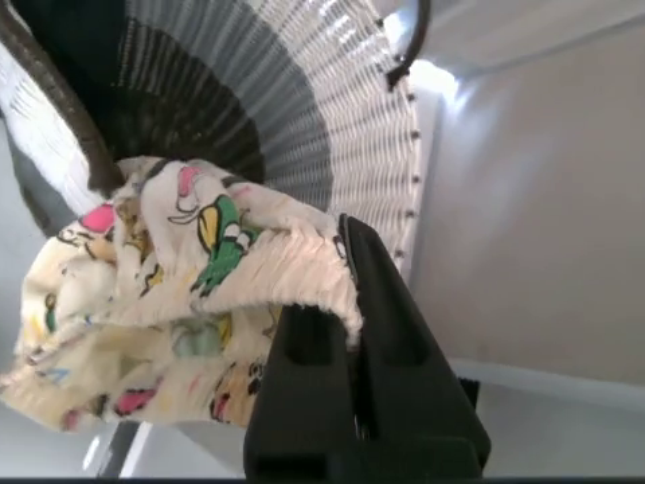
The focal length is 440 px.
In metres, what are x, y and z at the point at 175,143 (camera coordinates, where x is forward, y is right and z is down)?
(0.621, -0.214, -0.144)

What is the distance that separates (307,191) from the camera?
58.1 cm

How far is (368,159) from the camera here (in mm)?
499

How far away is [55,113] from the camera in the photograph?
0.262m

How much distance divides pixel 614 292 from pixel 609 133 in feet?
1.086

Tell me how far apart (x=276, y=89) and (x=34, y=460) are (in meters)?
0.636

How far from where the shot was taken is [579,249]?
2.838 ft

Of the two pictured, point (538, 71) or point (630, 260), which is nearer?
point (630, 260)

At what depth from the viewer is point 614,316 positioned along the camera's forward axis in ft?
2.581

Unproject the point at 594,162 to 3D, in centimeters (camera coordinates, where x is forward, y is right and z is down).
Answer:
(90.2, 55.0, -16.2)

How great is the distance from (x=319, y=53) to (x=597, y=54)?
79.1 cm

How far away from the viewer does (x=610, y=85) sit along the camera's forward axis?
0.932 meters

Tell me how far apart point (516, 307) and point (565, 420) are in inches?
8.77

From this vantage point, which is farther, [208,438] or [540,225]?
[540,225]

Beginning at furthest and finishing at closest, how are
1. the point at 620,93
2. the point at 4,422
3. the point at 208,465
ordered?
the point at 620,93, the point at 4,422, the point at 208,465

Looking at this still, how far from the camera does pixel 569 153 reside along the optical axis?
0.942m

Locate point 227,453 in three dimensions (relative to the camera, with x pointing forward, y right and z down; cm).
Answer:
(47.0, -10.4, 23.2)

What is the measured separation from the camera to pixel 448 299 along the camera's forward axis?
3.348 ft

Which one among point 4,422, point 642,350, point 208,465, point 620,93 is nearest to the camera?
point 208,465

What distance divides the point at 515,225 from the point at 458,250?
0.136 metres

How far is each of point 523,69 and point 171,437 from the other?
111.0cm

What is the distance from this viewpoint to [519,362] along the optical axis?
0.872 meters

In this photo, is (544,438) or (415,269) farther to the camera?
(415,269)
